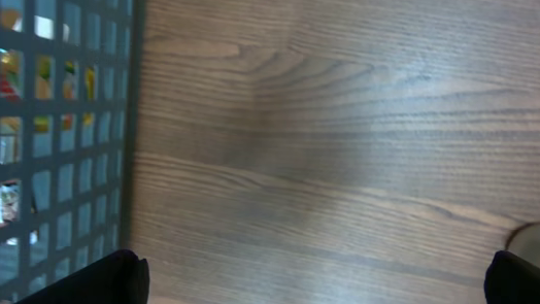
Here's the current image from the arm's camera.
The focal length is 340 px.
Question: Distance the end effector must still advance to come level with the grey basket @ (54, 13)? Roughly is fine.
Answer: 15 cm

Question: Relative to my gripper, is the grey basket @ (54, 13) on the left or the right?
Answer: left

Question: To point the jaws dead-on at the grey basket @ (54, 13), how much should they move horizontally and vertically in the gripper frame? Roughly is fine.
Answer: left 15 cm and up 6 cm

